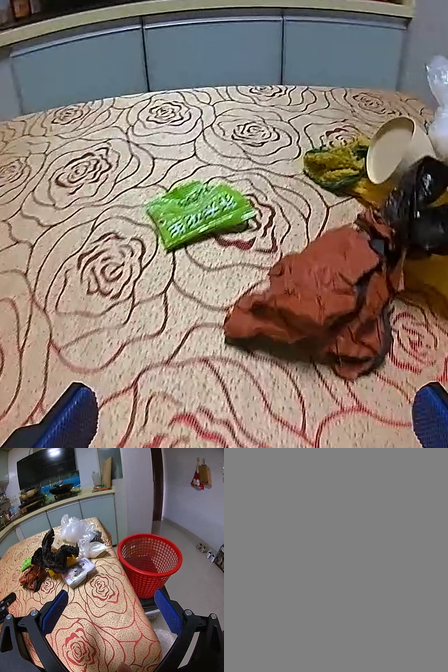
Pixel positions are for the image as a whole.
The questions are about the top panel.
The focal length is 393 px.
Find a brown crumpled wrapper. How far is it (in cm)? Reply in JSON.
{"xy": [319, 297], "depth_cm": 16.8}
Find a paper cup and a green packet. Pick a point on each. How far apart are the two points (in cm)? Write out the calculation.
Paper cup: pixel (396, 150), depth ~ 25.0 cm
Green packet: pixel (199, 214), depth ~ 24.9 cm
Offset in the image plane ~ 14.3 cm
Depth offset = 25.0 - 24.9 = 0.1 cm
Total distance = sqrt(offset in the image plane**2 + depth offset**2) = sqrt(14.3**2 + 0.1**2) = 14.3 cm
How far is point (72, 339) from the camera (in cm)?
19.7
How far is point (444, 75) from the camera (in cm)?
23.4
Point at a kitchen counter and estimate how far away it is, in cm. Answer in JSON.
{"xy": [189, 4], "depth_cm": 79.2}
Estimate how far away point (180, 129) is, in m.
0.38
